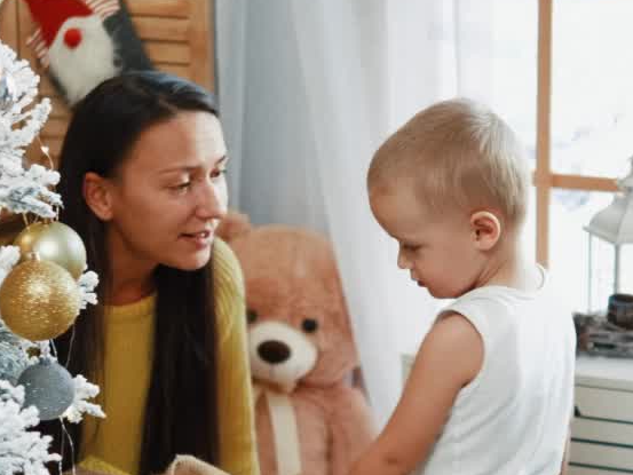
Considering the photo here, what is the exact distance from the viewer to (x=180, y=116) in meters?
2.06

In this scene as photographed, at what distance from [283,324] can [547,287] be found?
3.67 feet

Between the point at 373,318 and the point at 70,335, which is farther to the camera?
the point at 373,318

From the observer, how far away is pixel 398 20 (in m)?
2.91

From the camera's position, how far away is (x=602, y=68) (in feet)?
9.88

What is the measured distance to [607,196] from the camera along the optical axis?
304 cm

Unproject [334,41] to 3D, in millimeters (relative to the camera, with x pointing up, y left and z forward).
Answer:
(378, -36, 2971)

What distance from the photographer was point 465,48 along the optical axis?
2.88 metres

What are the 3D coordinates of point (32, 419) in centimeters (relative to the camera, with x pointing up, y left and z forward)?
(-15, 23, 123)

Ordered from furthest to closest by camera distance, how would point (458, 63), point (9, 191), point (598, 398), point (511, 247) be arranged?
1. point (458, 63)
2. point (598, 398)
3. point (511, 247)
4. point (9, 191)

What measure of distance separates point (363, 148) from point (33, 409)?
1793 millimetres

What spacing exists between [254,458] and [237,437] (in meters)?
0.06

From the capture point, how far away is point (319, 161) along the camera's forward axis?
3007 millimetres

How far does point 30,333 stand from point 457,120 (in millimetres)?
705

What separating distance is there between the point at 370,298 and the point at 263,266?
218 millimetres

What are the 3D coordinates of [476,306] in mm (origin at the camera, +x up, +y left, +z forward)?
(-79, -185, 1755)

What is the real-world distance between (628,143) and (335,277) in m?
0.64

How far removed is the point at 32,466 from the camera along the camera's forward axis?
1.21 m

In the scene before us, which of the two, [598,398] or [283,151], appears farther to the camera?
[283,151]

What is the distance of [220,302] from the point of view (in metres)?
2.14

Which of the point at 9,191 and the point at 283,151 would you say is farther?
the point at 283,151

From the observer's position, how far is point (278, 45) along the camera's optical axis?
309 centimetres

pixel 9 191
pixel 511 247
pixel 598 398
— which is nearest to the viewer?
pixel 9 191
